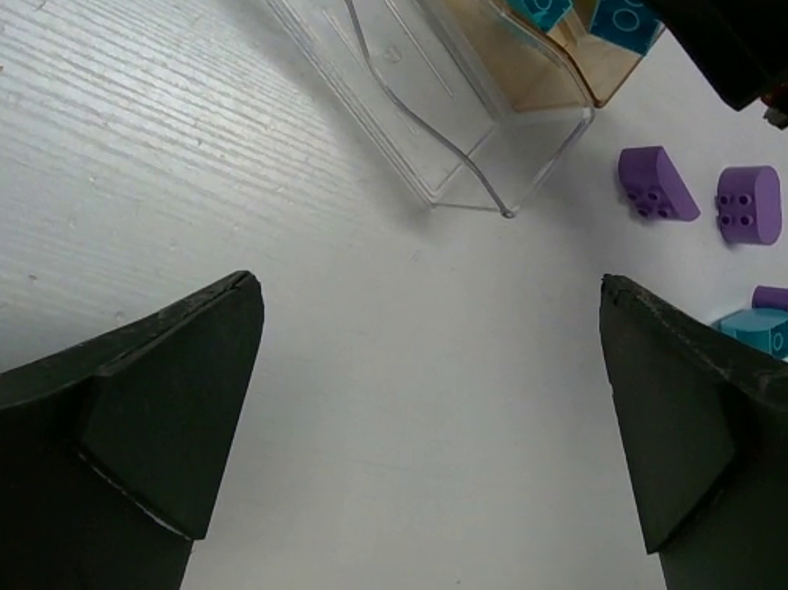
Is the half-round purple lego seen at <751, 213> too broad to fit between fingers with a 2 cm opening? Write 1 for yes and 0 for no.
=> 1
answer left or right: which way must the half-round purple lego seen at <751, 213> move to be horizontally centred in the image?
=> Left
